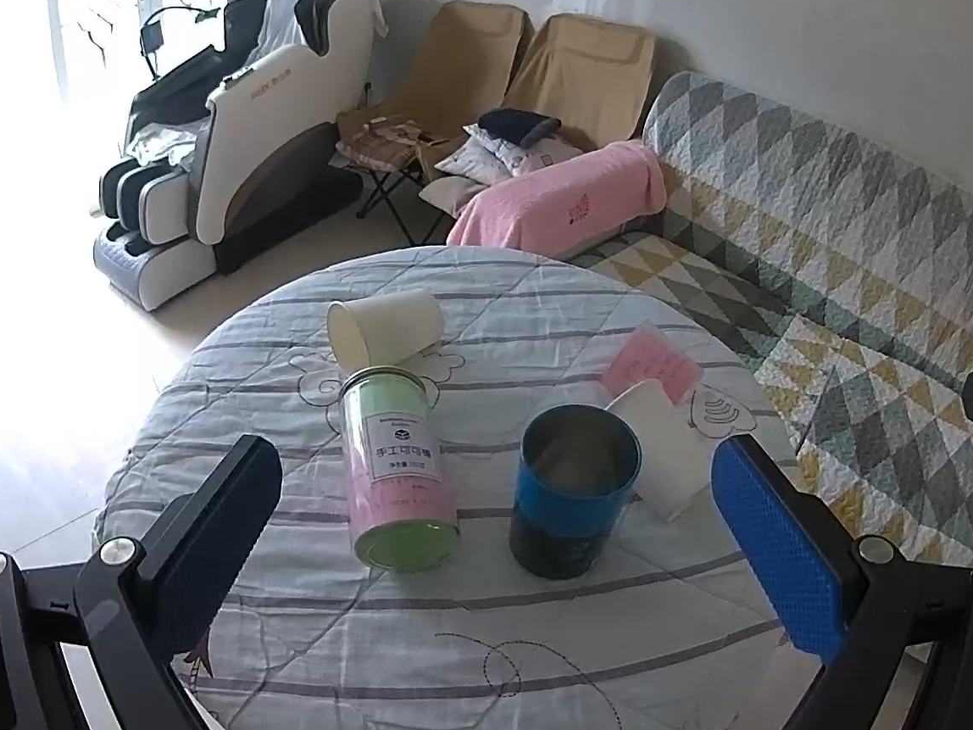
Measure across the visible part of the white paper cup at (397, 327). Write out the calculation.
Physical span ≈ 10.3 cm
Opposite edges: (329, 339), (443, 320)
Span in pixels = √((443 - 329)² + (339 - 320)²) = 116 px
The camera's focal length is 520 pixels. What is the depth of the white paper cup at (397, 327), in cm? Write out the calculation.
Depth = focal length · physical span / span in pixels = 520 · 10.3 / 116 = 46.2 cm
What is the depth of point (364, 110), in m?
2.056
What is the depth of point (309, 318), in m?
0.510
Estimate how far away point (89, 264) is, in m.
1.806
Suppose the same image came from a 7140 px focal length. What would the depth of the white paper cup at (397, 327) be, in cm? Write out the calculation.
Depth = focal length · physical span / span in pixels = 7140 · 10.3 / 116 = 634.0 cm
